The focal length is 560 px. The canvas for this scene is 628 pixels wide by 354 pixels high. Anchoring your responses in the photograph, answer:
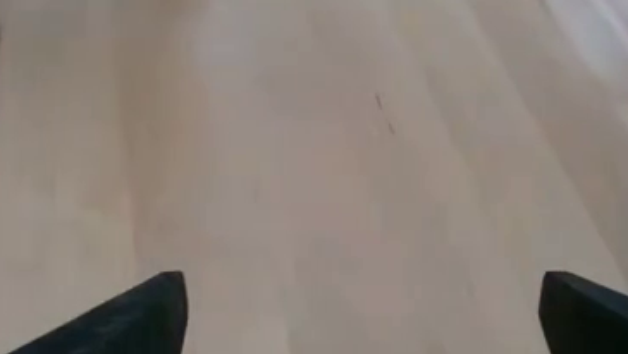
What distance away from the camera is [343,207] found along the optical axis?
0.729ft

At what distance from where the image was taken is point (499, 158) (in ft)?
0.825

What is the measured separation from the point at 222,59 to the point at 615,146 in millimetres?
190

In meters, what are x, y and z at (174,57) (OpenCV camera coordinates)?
(-0.063, -0.054, 0.256)

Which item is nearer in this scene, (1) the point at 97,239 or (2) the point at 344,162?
(1) the point at 97,239

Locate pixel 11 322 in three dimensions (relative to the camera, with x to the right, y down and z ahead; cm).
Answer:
(-9.7, 4.6, 17.5)

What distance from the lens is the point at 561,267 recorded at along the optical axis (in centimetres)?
22.2

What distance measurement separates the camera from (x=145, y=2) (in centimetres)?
27.5

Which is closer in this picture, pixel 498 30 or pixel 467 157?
pixel 467 157

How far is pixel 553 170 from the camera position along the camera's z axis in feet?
0.828

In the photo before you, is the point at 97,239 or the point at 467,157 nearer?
the point at 97,239

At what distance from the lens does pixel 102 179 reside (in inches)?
8.34

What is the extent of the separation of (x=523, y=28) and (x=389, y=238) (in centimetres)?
16.5

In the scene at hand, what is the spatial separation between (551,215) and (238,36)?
164mm

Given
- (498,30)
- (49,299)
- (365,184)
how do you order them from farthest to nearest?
(498,30)
(365,184)
(49,299)

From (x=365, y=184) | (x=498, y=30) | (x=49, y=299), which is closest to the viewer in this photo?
(x=49, y=299)

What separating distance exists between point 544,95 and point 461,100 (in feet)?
0.152

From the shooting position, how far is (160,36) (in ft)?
0.862

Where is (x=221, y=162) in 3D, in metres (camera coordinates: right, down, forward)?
(-0.037, -0.006, 0.226)

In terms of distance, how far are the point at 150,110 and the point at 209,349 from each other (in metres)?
0.107

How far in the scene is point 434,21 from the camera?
30.3 cm

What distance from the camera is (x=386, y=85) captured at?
267 millimetres

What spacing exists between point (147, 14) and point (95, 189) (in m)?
0.103
